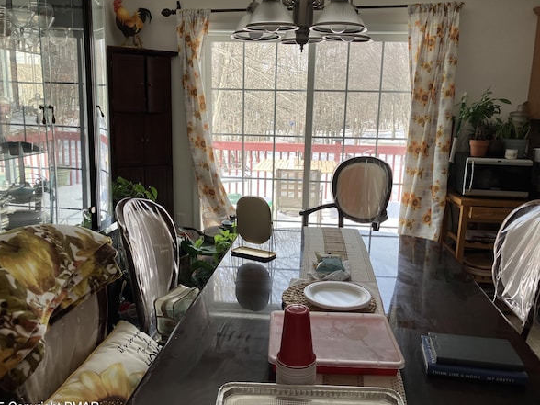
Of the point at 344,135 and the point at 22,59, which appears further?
the point at 344,135

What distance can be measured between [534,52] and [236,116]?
228cm

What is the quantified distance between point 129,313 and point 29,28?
1.34 metres

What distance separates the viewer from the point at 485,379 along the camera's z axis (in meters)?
1.05

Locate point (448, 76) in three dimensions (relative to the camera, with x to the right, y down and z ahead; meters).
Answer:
(1.29, -0.91, 3.39)

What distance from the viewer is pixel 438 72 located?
3424 millimetres

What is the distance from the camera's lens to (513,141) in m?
3.30

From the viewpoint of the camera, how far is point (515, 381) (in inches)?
40.6

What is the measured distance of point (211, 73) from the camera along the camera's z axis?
386 cm

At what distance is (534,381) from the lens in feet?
3.48

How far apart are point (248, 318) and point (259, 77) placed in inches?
110

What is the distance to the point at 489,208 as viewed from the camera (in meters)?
3.20

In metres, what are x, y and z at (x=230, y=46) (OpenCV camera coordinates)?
(-0.33, -1.27, 3.80)

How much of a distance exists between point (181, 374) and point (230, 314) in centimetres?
36

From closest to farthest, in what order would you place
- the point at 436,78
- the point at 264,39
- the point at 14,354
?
the point at 14,354
the point at 264,39
the point at 436,78

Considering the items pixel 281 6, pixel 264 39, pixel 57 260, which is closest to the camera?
pixel 57 260

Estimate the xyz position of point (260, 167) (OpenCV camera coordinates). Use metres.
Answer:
(-0.08, -0.29, 3.94)

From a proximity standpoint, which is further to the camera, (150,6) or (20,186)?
(150,6)

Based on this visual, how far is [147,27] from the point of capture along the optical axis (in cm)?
375

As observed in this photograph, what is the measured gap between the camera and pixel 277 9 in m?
1.51

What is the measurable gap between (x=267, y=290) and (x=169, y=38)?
282 cm

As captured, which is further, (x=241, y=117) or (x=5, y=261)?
(x=241, y=117)

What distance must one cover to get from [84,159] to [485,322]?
2089 millimetres
